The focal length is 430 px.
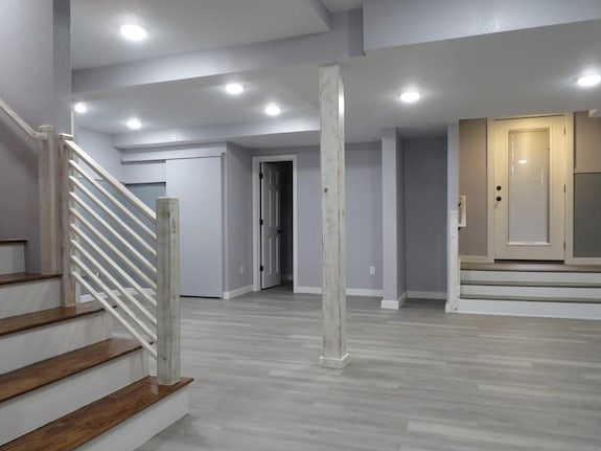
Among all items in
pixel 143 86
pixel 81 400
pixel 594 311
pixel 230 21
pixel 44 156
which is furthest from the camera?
pixel 594 311

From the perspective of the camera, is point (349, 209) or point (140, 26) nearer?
point (140, 26)

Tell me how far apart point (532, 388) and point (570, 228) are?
13.8ft

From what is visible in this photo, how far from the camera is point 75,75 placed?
399cm

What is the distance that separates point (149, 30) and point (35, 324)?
7.10 feet

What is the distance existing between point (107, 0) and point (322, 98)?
155cm

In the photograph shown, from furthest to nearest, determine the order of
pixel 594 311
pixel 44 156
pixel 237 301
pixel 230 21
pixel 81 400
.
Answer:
1. pixel 237 301
2. pixel 594 311
3. pixel 230 21
4. pixel 44 156
5. pixel 81 400

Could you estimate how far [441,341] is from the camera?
13.0 ft

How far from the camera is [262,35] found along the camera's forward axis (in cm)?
323

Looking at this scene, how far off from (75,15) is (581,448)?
12.8ft

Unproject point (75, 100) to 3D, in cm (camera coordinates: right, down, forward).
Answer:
(-220, -122, 431)

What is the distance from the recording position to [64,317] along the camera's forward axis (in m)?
2.26

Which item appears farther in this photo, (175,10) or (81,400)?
(175,10)

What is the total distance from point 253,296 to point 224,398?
394cm

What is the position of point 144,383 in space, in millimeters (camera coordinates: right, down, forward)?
(-859, 872, 2389)

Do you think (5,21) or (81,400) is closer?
(81,400)

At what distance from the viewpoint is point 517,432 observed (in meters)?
2.21

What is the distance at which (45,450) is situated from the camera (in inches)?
65.0

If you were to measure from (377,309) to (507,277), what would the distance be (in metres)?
1.78

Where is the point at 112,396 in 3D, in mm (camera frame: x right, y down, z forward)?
(-956, 867, 2204)

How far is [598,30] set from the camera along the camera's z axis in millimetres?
2698

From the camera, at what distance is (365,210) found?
6678 mm

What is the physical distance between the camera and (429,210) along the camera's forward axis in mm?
6354
